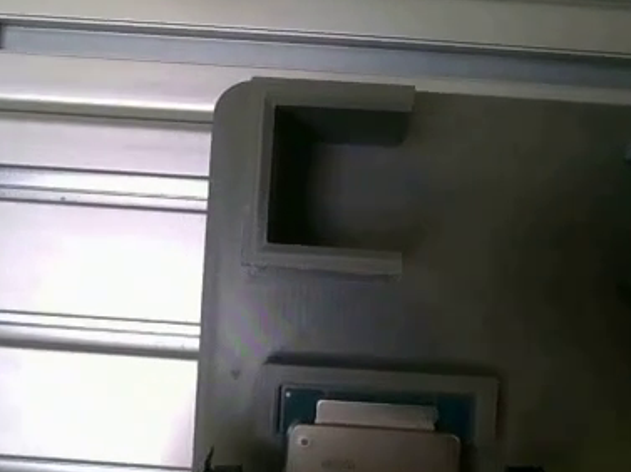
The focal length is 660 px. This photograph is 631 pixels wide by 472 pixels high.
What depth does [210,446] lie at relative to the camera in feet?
0.556

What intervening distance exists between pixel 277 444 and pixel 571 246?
3.57 inches

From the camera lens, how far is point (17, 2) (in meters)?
0.183

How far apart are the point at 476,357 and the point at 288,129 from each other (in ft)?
0.245

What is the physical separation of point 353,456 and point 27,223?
107 mm

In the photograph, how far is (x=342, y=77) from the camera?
18.1cm

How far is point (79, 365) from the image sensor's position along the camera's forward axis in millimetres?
179

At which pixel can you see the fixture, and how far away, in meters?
(589, 310), 0.169 meters

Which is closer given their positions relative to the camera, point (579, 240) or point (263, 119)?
point (263, 119)

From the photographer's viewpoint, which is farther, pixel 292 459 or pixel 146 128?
pixel 146 128

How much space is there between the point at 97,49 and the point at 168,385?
9.3 cm

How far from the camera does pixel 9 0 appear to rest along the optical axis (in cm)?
18.3

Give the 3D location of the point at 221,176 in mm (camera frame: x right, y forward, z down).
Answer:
(-24, 174, -15)

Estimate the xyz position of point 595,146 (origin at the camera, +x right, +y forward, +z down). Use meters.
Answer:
(0.072, 0.171, -0.023)

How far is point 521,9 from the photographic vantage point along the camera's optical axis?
0.593 feet

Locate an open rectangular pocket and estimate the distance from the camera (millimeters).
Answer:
(330,194), 172 millimeters

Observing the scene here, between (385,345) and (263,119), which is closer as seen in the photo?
(263,119)

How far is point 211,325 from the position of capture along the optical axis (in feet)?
0.560

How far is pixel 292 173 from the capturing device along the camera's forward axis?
0.170 m
